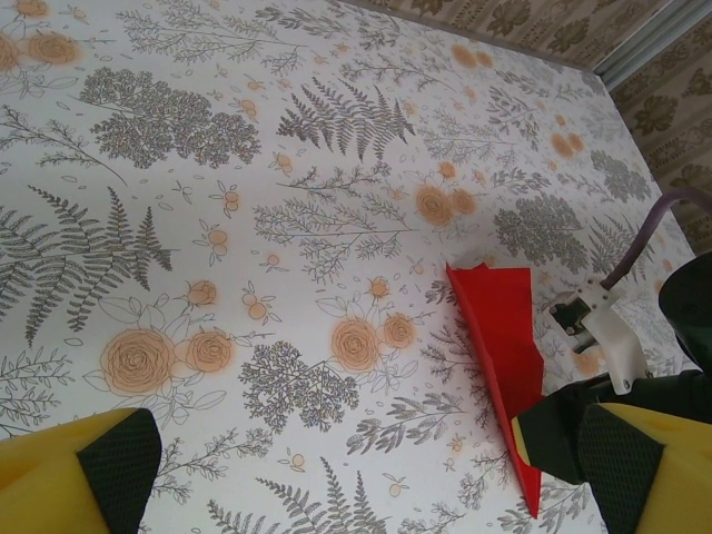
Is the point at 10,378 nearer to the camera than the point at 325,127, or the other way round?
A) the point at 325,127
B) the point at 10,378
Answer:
B) the point at 10,378
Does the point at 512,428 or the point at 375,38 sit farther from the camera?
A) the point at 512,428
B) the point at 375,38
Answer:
B) the point at 375,38
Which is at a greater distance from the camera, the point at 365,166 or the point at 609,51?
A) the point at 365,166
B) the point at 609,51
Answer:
B) the point at 609,51
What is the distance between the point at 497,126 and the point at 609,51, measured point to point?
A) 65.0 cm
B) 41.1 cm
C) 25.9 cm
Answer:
B) 41.1 cm
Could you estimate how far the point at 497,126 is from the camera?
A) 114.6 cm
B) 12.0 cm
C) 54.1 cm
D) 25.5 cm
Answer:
C) 54.1 cm
